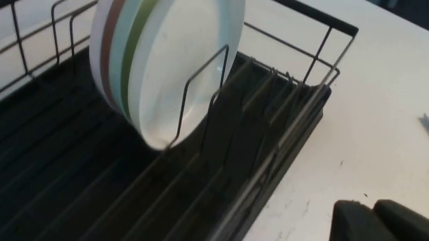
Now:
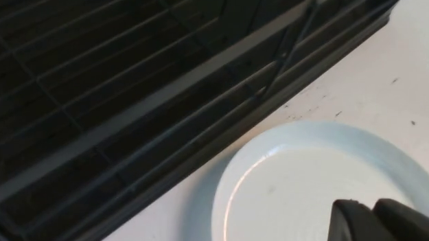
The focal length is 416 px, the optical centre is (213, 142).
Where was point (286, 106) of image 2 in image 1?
[267, 206]
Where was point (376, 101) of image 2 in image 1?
[333, 185]
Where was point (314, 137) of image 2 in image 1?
[296, 229]
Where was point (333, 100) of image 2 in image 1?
[301, 192]
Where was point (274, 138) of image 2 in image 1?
[267, 238]
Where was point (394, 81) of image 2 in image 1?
[341, 165]
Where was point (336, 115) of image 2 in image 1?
[307, 204]
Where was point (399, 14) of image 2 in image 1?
[328, 108]
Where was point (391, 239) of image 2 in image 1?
on the gripper
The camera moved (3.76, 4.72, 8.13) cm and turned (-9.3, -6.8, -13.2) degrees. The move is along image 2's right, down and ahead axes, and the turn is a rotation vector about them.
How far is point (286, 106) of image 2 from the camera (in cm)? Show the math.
Match in image 1: (267, 206)
Lens distortion: small
With the camera's turn undone = (267, 206) rotated by (9.3, 6.8, 13.2) degrees = (308, 155)
Shift in y = 155 - 106 = 49 px
Pixels from centre = 155 - 142 = 13 px
Depth = (focal length · move down - pixels from centre · move ahead) / shift = (416 · 4.72 - 13 · 8.13) / 49 = (1963.52 - 105.69) / 49 = 1857.83 / 49 = 37.9 cm
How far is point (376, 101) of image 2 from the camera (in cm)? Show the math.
Match in image 1: (333, 185)
Lens distortion: small
With the camera's turn undone = (333, 185) rotated by (9.3, 6.8, 13.2) degrees = (381, 151)
Shift in y = 151 - 101 = 50 px
Pixels from centre = 151 - 142 = 9 px
Depth = (focal length · move down - pixels from centre · move ahead) / shift = (416 · 4.72 - 9 · 8.13) / 50 = (1963.52 - 73.17) / 50 = 1890.35 / 50 = 37.8 cm
